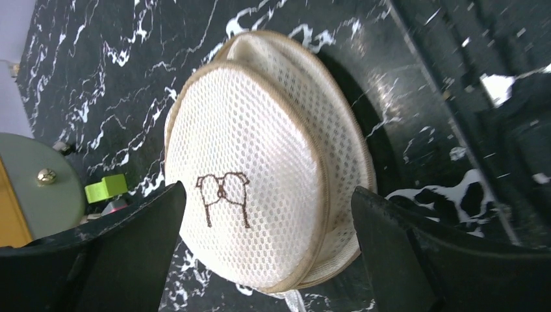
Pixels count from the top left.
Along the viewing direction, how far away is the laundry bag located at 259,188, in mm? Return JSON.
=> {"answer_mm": 171}
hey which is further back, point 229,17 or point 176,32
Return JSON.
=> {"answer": "point 176,32"}
